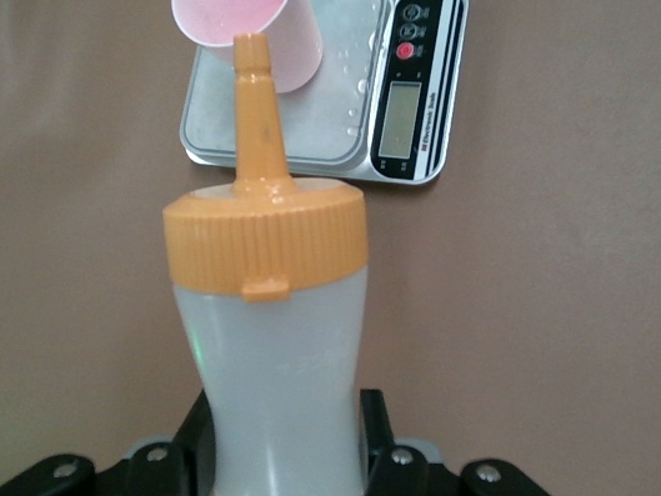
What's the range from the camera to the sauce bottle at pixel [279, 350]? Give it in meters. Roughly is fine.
Somewhere near 0.11 metres.
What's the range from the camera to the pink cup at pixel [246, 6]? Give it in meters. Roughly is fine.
Somewhere near 0.27 metres.
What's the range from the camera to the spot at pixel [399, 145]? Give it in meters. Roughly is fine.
Somewhere near 0.33 metres.
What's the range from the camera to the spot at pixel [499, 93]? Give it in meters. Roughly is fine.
Somewhere near 0.34 metres.
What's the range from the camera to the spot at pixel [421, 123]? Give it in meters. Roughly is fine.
Somewhere near 0.33 metres.
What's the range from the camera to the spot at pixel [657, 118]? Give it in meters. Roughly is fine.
Somewhere near 0.31 metres.
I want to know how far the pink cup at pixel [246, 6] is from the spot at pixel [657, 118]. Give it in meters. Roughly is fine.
About 0.26 metres apart.
